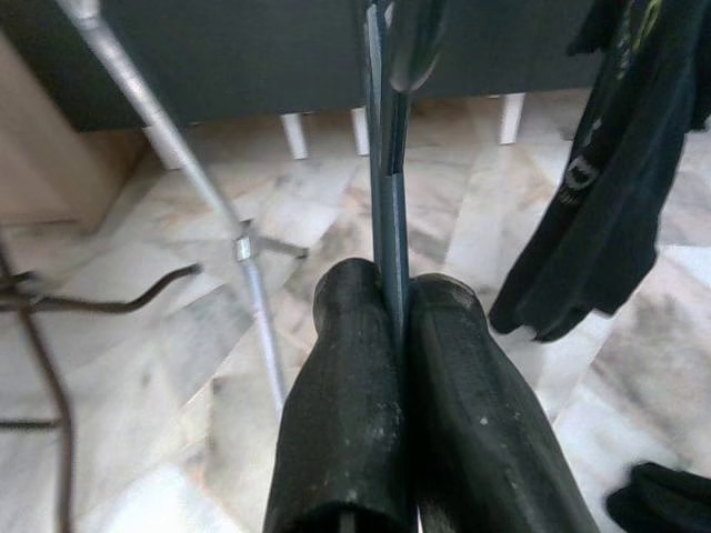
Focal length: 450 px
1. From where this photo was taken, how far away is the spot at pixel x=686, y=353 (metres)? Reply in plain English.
The distance from the camera to the spot at pixel x=686, y=353 is 0.839 m.
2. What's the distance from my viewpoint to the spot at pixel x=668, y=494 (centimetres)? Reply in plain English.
The camera sees the spot at pixel x=668, y=494 at a depth of 68.1 cm.
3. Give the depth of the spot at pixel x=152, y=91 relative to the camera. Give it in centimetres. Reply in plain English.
The estimated depth of the spot at pixel x=152, y=91 from the camera is 48.8 cm.
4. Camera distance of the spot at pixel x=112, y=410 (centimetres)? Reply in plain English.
In camera coordinates, the spot at pixel x=112, y=410 has a depth of 89.9 cm.
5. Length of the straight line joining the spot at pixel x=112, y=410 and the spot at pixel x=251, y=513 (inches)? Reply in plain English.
The 3D distance between the spot at pixel x=112, y=410 and the spot at pixel x=251, y=513 comes to 14.6 in.
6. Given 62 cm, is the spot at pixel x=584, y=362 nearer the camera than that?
No
